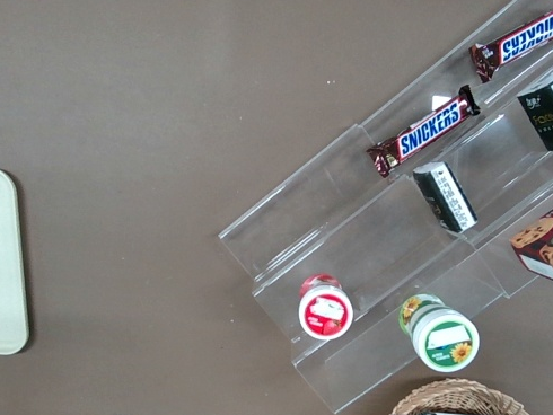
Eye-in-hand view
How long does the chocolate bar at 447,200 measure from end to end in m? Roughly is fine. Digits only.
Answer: 0.08
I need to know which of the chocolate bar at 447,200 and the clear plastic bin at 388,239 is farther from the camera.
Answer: clear plastic bin
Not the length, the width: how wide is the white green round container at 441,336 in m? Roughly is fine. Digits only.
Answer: 0.05
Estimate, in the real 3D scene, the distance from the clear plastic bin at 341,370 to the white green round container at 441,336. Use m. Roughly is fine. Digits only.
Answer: 0.22
